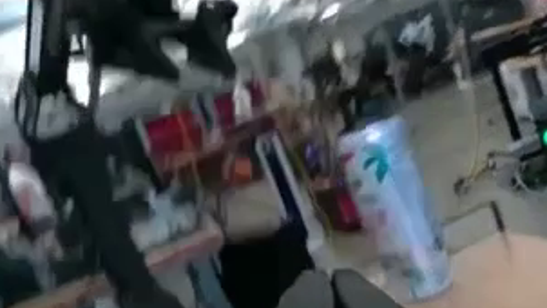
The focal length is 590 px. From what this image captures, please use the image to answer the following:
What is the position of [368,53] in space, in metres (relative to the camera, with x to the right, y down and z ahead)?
(0.771, -0.808, 4.854)

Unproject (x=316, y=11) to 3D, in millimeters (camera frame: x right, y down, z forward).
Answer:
(344, -1139, 4852)

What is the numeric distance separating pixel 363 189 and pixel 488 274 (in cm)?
12.9

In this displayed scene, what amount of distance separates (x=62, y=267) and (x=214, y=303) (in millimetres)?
646

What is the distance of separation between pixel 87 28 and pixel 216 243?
66.53 inches

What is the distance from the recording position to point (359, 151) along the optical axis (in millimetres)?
489

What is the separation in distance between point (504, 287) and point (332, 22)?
455.5 cm

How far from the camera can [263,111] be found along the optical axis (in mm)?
5004

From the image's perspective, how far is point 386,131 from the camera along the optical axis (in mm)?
484

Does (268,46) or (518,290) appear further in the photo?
(268,46)

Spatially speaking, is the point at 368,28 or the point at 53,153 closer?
the point at 53,153

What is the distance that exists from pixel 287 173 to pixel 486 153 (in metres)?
1.597

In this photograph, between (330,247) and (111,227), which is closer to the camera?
(111,227)

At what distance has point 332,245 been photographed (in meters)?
4.222

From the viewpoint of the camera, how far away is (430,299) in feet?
1.599

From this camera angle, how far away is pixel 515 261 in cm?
49.8

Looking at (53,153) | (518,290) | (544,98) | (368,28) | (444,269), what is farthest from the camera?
(368,28)

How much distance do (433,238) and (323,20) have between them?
4.516 metres

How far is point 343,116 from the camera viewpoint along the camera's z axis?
4.943m

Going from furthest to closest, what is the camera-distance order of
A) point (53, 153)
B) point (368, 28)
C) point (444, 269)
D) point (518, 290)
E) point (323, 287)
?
1. point (368, 28)
2. point (53, 153)
3. point (444, 269)
4. point (518, 290)
5. point (323, 287)

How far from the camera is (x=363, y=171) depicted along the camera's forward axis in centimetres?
49.1

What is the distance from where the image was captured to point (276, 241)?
3005 millimetres

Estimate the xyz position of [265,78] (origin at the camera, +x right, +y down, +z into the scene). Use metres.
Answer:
(-0.066, -0.617, 4.971)
